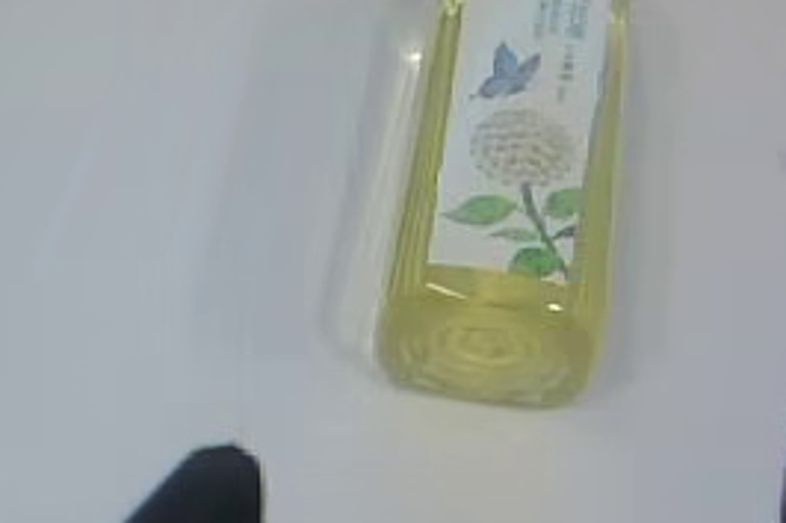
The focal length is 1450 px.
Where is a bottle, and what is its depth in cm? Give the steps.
Pixel: (503, 243)
Edges: (422, 88), (620, 125)
Apparent size = sqrt((620 - 422)**2 + (125 - 88)**2) = 201 px
Real size ~ 5.7 cm
Distance = focal length * real size / apparent size = 1450 * 5.7 / 201 = 41.1 cm
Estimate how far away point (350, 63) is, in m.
0.476
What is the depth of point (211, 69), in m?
0.467
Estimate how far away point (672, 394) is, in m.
0.427
